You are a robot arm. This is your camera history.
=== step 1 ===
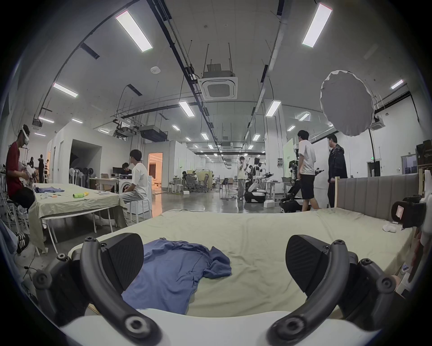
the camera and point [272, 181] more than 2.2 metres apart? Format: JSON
{"answer": true}
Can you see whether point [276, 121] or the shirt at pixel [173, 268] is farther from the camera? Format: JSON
{"answer": "point [276, 121]"}
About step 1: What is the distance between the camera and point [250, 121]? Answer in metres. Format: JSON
{"answer_m": 7.85}
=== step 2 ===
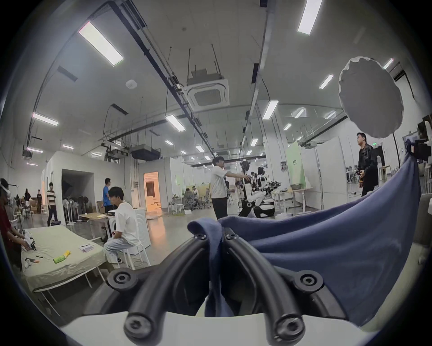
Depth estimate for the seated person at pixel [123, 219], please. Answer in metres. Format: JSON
{"answer_m": 1.25}
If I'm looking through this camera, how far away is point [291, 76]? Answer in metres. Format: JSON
{"answer_m": 3.82}
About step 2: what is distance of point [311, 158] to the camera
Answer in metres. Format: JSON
{"answer_m": 3.05}
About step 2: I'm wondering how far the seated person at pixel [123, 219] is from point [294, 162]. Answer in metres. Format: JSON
{"answer_m": 4.52}
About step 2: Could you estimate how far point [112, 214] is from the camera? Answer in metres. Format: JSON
{"answer_m": 1.84}
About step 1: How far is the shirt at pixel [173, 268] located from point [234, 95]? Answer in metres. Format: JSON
{"answer_m": 4.13}
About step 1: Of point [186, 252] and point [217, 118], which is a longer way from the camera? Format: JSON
{"answer": "point [217, 118]"}
